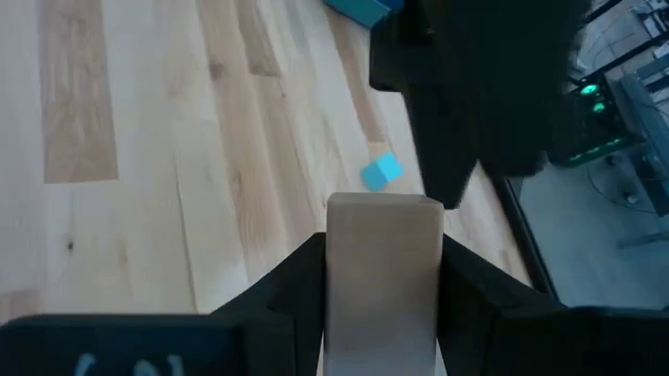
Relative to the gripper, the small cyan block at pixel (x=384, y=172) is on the right.
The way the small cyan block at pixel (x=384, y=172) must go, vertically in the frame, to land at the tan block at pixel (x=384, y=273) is down.
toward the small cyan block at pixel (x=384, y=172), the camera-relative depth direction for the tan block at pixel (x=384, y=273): farther
